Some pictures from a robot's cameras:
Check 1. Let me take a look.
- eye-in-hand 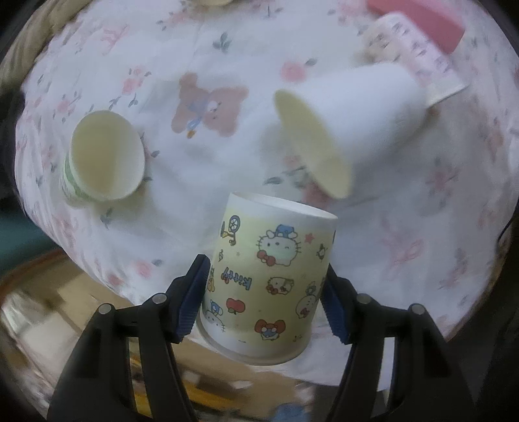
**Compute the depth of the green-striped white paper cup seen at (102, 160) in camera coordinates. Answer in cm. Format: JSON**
{"result_cm": 11.4}

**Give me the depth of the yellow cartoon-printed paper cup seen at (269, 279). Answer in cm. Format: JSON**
{"result_cm": 7.3}

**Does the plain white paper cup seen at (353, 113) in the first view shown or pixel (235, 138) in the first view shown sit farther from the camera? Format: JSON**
{"result": "pixel (235, 138) in the first view shown"}

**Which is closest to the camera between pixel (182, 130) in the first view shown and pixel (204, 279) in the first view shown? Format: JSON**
{"result": "pixel (204, 279) in the first view shown"}

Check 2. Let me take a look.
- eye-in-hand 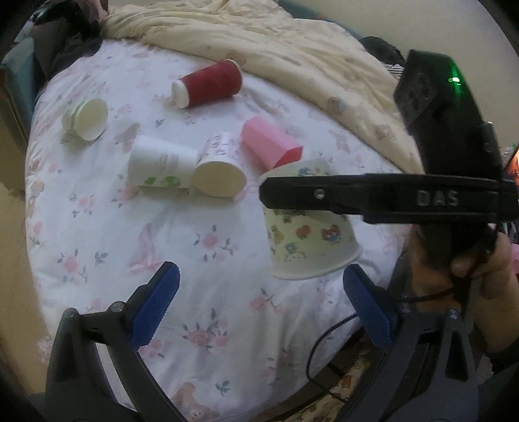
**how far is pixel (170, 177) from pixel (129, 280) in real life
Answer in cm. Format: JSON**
{"result_cm": 13.3}

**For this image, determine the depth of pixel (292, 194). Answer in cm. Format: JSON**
{"result_cm": 11.2}

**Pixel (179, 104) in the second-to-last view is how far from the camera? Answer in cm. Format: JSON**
{"result_cm": 13.2}

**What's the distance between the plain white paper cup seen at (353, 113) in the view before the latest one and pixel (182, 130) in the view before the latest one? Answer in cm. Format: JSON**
{"result_cm": 12.1}

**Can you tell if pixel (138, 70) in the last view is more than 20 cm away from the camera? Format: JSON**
{"result": true}

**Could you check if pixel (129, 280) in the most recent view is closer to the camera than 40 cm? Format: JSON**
{"result": true}

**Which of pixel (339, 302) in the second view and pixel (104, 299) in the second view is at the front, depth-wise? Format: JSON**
{"result": "pixel (104, 299) in the second view"}

